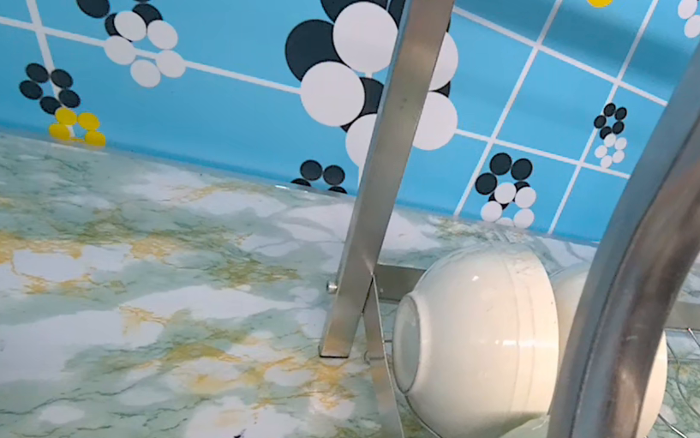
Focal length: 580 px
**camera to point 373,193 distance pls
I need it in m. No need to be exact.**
The depth is 0.34 metres.

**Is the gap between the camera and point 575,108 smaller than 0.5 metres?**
no

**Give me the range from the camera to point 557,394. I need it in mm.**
Roughly 124 millimetres.

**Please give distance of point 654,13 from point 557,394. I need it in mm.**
My estimate is 561 millimetres.

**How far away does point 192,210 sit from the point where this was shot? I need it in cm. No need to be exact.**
Point 192,210 sits about 51 centimetres away.

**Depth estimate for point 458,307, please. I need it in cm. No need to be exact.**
The depth is 29 centimetres.

